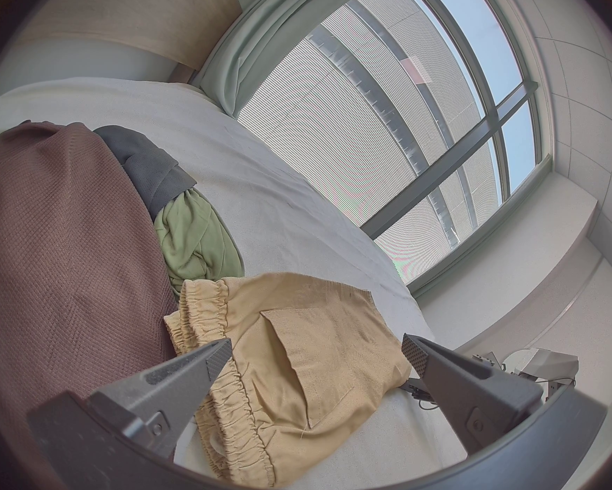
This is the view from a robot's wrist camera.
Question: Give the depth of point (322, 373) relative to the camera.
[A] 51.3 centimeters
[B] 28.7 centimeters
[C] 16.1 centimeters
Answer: [C] 16.1 centimeters

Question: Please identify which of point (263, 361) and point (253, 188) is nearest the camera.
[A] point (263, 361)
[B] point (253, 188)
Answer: [A] point (263, 361)

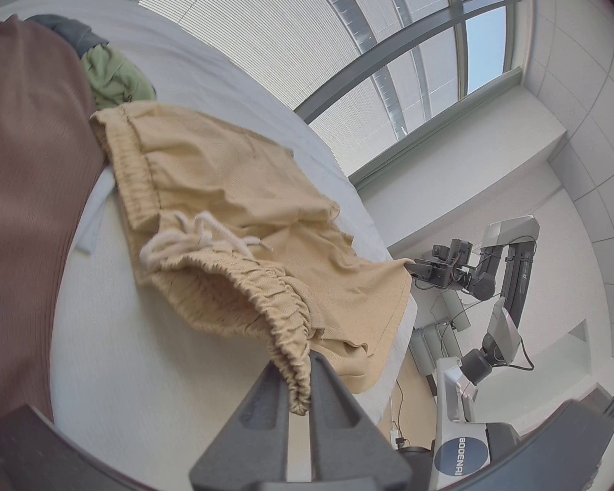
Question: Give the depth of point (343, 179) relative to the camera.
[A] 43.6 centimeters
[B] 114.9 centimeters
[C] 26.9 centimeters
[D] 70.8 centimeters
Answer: [B] 114.9 centimeters

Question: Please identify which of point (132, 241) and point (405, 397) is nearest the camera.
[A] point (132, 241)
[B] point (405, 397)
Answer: [A] point (132, 241)

